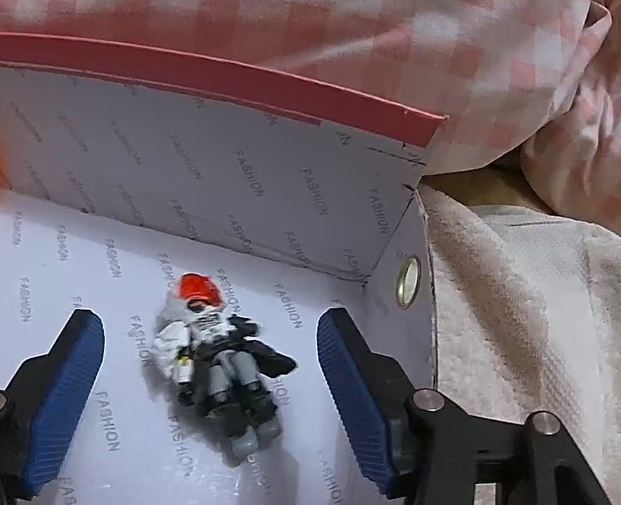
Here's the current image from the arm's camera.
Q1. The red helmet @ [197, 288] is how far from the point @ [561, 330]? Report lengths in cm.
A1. 17.4

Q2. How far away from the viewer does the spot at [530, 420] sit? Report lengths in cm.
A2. 8.1

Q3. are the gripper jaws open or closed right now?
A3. open

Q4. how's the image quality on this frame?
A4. It's a bit soft and grainy, with the small details slightly blurred.

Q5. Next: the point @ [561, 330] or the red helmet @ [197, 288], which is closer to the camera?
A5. red helmet

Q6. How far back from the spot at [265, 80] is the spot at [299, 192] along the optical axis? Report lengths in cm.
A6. 3.4

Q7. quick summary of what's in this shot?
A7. A gripper with blue-padded fingers is over a small toy figure with a red head, lying in a white box printed with the word FASHION, with checkered fabric and a cream towel-like cloth around it.

